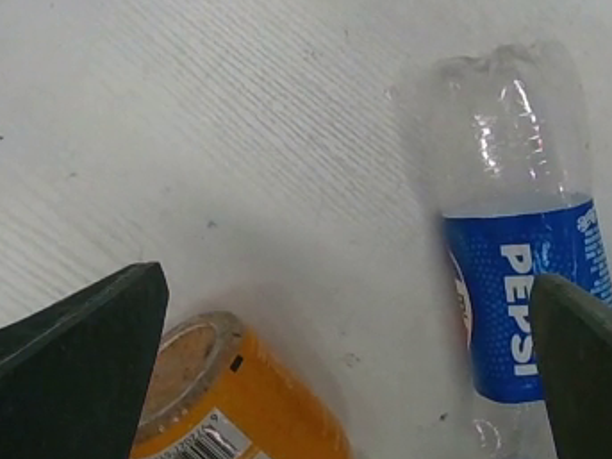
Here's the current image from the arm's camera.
Could you work out how far sideways the hand has to go to line up with the orange bottle?
1) 36 mm to the right 2) 36 mm to the left
2) 36 mm to the left

What's the range from the camera to the orange bottle?
1) 137 mm 2) 239 mm
2) 239 mm

